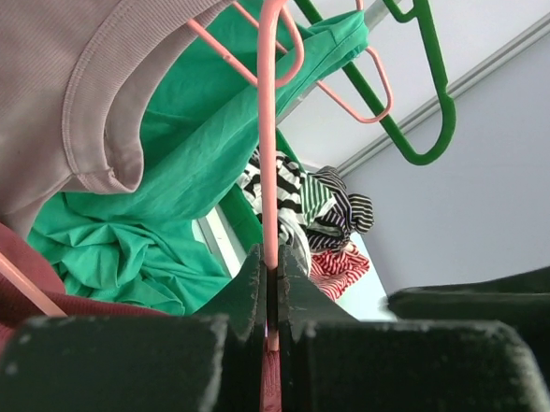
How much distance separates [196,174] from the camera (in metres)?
0.374

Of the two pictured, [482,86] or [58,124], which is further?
[482,86]

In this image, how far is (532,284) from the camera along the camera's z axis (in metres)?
0.166

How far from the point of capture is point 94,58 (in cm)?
19.4

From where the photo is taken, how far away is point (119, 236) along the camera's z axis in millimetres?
403

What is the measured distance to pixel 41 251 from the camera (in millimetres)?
380

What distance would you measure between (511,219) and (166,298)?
2.447 feet

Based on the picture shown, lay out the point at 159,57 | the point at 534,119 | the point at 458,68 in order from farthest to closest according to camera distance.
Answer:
1. the point at 458,68
2. the point at 534,119
3. the point at 159,57

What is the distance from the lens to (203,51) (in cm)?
30.3

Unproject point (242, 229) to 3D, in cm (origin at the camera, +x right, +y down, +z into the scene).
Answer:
(-5.5, 4.0, 62.5)

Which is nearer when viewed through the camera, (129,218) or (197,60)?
(197,60)

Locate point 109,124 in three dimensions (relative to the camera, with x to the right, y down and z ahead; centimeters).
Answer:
(-11.0, -5.4, 24.3)

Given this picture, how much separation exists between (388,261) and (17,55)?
3.035 feet

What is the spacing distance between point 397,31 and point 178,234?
0.549 meters

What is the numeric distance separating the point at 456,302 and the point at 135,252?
13.42 inches

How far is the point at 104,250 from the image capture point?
40.5cm

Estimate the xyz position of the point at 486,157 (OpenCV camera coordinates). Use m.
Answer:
(0.493, -0.113, 0.841)

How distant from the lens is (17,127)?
0.709 feet

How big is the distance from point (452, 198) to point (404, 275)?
22.7cm

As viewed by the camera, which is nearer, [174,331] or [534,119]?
[174,331]

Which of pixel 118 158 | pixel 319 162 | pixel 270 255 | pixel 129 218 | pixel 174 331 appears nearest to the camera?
pixel 174 331

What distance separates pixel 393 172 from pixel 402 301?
2.916 ft

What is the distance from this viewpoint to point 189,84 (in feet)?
1.057
